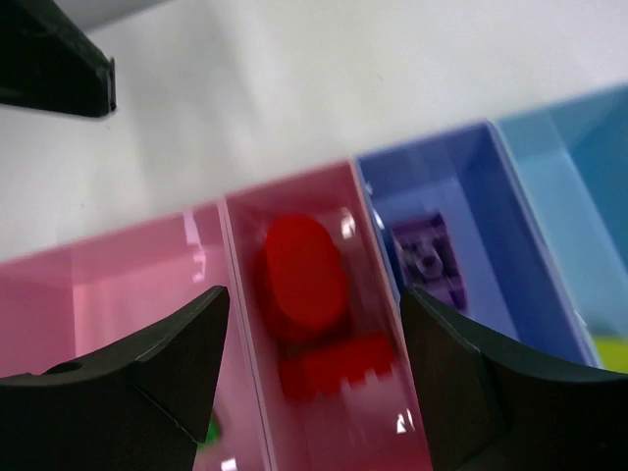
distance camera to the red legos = 20.0 cm.
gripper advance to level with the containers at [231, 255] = 4.2 cm.
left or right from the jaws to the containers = Left.
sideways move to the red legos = Left 0.5 cm.
